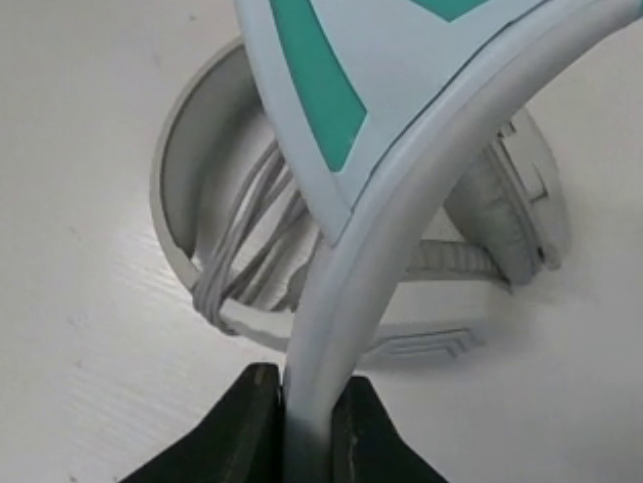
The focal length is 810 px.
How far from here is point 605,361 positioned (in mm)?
449

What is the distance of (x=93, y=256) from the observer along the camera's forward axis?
488mm

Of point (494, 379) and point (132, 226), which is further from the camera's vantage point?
point (132, 226)

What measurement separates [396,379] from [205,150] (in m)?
0.168

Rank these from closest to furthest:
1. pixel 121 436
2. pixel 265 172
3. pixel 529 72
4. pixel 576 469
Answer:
1. pixel 529 72
2. pixel 265 172
3. pixel 576 469
4. pixel 121 436

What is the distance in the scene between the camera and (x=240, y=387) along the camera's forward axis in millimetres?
130

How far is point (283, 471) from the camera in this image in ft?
0.418

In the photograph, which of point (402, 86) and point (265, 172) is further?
point (265, 172)

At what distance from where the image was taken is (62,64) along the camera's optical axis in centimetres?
50.5

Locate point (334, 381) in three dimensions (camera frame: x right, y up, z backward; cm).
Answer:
(0.2, -2.4, -13.4)

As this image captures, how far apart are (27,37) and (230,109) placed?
151 millimetres

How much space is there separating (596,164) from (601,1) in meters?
0.371

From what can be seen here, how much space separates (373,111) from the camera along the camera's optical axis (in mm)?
129

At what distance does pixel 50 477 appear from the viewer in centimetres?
47.3

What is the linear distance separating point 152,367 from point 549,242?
241 mm

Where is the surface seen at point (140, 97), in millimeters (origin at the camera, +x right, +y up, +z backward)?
(-110, 87, -497)

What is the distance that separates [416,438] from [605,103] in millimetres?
223

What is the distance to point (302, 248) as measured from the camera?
46.4cm

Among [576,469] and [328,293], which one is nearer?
[328,293]

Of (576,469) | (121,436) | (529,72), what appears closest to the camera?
(529,72)

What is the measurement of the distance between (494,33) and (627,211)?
37.1 centimetres

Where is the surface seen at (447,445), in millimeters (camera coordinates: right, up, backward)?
(72, -117, -452)

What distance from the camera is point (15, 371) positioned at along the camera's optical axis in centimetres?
48.4
